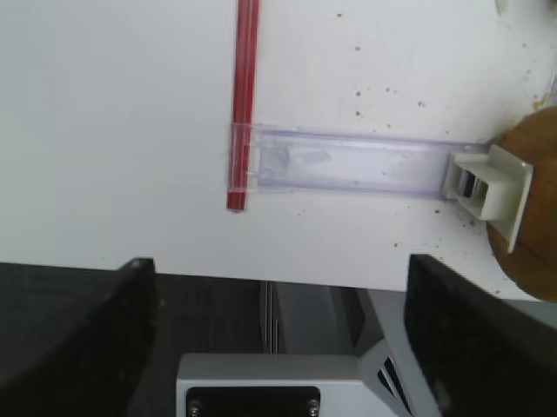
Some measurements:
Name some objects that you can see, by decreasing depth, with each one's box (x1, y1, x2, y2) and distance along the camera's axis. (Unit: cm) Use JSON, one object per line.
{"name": "red pencil", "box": [227, 0, 260, 211], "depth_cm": 22.0}
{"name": "brown round object", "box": [487, 108, 557, 302], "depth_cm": 19.5}

